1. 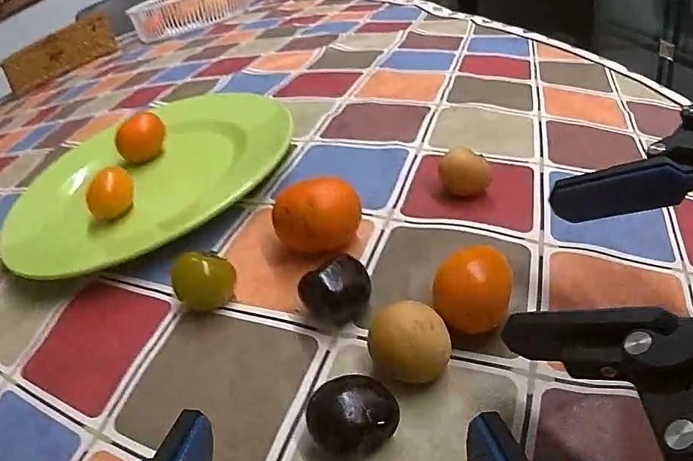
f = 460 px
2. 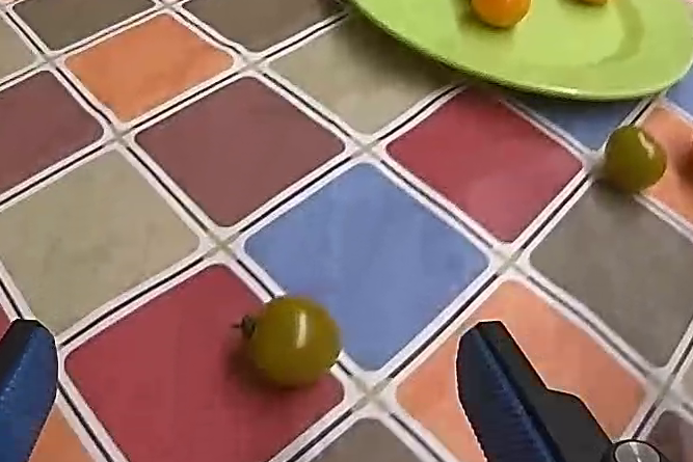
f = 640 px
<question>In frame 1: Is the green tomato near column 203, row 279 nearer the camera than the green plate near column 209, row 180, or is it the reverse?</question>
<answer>The green tomato.</answer>
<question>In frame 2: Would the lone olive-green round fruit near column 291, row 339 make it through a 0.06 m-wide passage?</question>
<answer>Yes.</answer>
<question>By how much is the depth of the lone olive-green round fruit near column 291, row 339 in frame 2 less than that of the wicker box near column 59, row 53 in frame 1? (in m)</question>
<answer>0.549 m.</answer>
